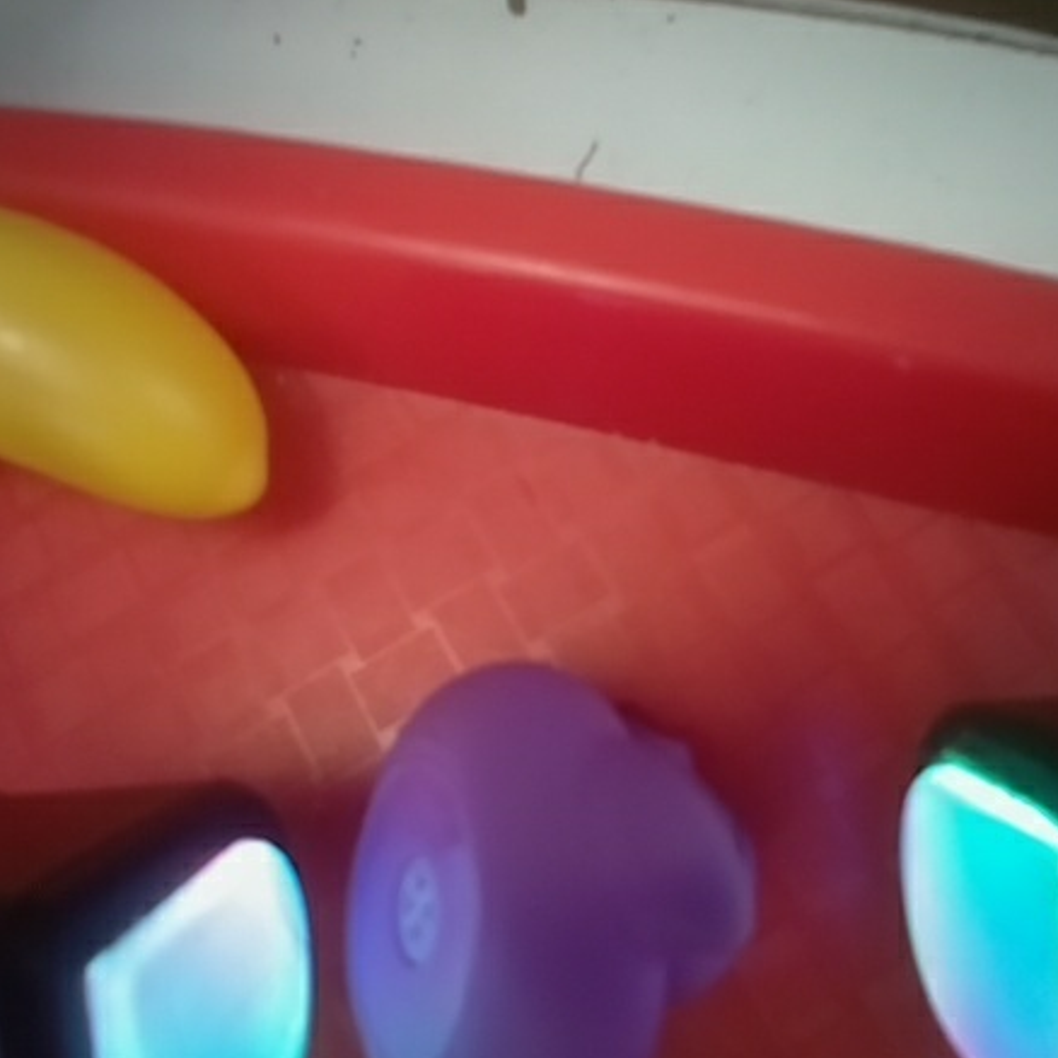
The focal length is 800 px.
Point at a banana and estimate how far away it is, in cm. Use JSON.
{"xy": [32, 351], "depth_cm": 6.1}
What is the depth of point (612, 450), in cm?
7.9
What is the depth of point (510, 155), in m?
0.093
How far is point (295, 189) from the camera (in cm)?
6.8
